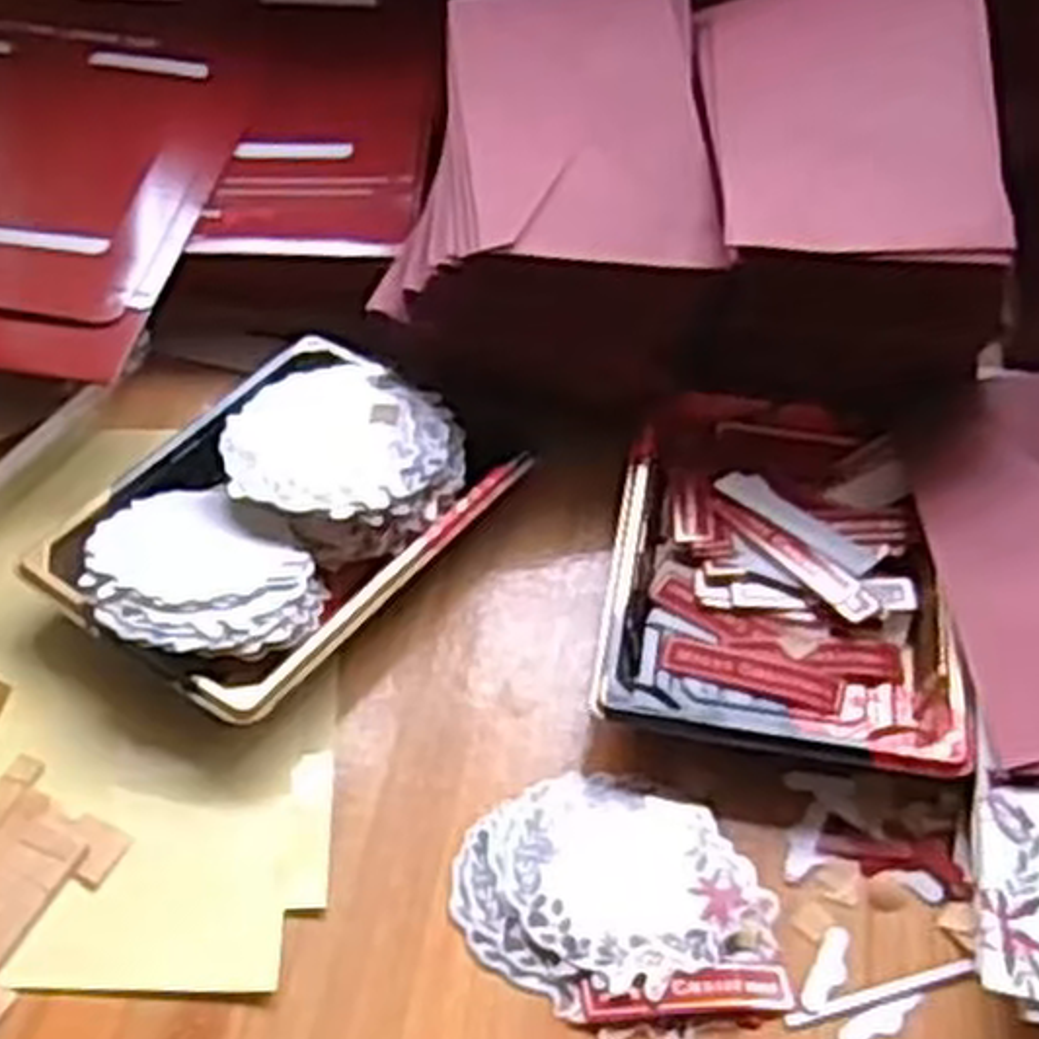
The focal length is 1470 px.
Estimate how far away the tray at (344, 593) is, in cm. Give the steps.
Endpoints: (98, 637), (388, 370)
Physical size ~ 14.1 cm
Apparent size = sqrt((388 - 98)**2 + (637 - 370)**2) = 394 px
Distance = focal length * physical size / apparent size = 1470 * 14.1 / 394 = 52.6 cm
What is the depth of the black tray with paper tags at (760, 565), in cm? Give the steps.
Endpoints: (787, 403), (790, 754)
Physical size ~ 12.1 cm
Apparent size = sqrt((790 - 787)**2 + (754 - 403)**2) = 351 px
Distance = focal length * physical size / apparent size = 1470 * 12.1 / 351 = 50.7 cm
